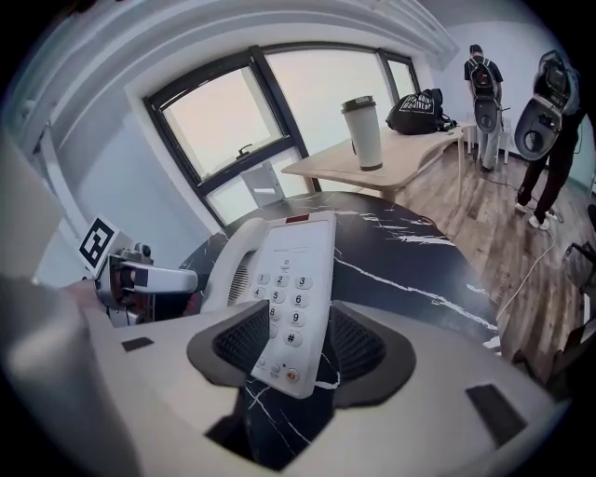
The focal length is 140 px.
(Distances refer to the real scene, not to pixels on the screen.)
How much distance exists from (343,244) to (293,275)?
11.5 centimetres

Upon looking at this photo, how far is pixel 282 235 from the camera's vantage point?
19.5 centimetres

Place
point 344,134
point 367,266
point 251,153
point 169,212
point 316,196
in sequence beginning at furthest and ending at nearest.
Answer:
point 344,134 > point 251,153 > point 169,212 > point 316,196 > point 367,266

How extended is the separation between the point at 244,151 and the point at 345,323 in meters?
1.290

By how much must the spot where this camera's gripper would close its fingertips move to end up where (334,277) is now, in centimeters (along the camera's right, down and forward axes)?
(5.8, 0.6, 8.3)

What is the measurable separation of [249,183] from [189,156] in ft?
2.191

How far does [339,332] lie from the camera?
0.274 feet

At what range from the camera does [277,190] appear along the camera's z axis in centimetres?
54.7

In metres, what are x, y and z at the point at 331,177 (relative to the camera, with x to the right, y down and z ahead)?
(0.106, -0.188, 0.430)

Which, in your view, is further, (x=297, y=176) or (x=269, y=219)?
(x=297, y=176)

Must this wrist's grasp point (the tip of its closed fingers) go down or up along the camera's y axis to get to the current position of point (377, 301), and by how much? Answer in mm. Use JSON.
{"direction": "down", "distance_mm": 23}

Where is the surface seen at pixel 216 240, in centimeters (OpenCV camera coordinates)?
(-30.6, 2.0, 48.3)

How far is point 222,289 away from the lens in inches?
5.80

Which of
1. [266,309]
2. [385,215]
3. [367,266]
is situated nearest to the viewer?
[266,309]

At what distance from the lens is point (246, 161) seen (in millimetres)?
1015

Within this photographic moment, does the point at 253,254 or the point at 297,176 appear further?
the point at 297,176

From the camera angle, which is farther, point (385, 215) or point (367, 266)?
point (385, 215)

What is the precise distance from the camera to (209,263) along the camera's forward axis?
1.230 feet

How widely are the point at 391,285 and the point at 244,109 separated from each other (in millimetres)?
1407

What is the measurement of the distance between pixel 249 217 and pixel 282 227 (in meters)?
0.360

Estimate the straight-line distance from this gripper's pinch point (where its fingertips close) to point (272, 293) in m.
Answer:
0.048

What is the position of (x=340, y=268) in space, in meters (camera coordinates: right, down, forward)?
(0.061, 0.048, 0.197)

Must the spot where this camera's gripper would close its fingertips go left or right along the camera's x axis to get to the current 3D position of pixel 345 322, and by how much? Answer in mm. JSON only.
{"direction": "right", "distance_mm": 37}

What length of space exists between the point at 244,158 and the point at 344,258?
1.133 m

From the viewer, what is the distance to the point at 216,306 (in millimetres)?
137

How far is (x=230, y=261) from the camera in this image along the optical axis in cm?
16.6

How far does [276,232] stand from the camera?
0.204 meters
